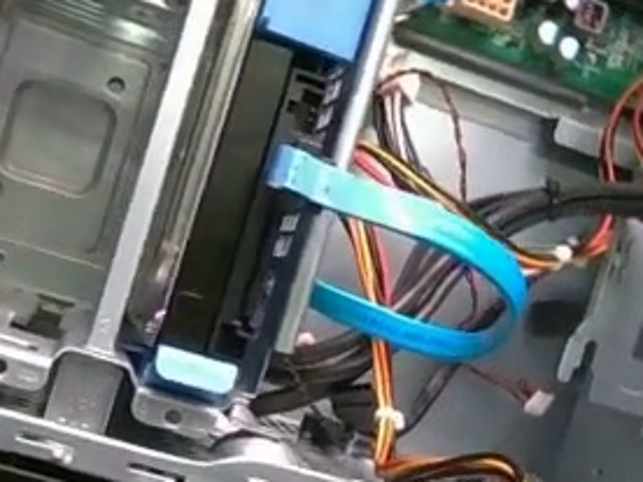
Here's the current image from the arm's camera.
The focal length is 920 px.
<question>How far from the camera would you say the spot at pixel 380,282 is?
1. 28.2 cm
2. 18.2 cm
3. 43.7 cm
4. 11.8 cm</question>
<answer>1. 28.2 cm</answer>
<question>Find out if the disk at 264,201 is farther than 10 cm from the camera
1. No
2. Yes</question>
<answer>2. Yes</answer>
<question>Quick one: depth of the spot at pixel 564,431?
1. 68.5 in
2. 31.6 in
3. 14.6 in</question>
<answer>3. 14.6 in</answer>
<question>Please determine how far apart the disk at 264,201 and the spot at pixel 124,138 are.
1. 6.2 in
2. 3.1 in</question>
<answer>1. 6.2 in</answer>
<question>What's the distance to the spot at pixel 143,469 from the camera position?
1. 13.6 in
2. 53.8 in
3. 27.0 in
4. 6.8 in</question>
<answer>4. 6.8 in</answer>
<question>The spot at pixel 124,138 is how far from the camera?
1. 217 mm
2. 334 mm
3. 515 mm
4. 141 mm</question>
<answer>2. 334 mm</answer>
